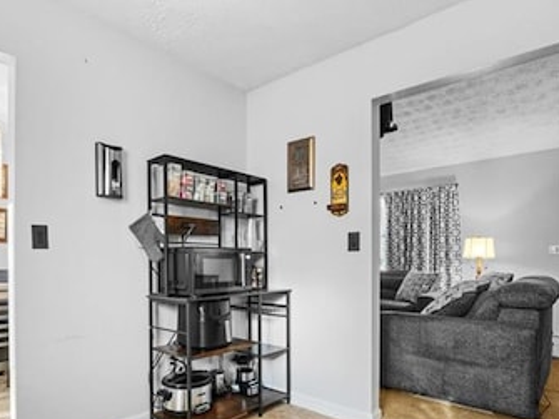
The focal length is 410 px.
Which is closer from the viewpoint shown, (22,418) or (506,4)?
(22,418)

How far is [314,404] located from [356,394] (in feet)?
1.07

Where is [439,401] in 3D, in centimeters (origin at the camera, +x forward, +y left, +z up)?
(285, -111, -136)

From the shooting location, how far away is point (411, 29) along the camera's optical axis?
2493 millimetres

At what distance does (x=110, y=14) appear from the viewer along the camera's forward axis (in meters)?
2.23

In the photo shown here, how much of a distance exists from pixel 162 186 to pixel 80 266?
2.17ft

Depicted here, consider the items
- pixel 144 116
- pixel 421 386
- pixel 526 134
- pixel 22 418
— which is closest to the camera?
pixel 22 418

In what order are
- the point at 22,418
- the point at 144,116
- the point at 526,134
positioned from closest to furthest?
the point at 22,418 → the point at 144,116 → the point at 526,134

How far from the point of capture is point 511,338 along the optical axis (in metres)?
2.63

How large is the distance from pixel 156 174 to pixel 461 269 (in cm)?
490

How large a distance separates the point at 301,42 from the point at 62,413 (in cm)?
247

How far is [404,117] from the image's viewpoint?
4143mm

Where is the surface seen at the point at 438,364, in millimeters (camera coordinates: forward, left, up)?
(2862, -1086, -1097)

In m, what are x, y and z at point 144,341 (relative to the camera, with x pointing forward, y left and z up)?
(2.27, 0.82, -0.79)

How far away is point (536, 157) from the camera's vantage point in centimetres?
549

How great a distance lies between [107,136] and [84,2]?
65 cm

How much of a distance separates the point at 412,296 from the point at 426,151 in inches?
69.8

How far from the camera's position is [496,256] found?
18.4 ft

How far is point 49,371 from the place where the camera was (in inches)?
71.1

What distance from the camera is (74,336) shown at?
1932mm

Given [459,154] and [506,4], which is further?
[459,154]

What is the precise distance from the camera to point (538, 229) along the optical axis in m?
5.35
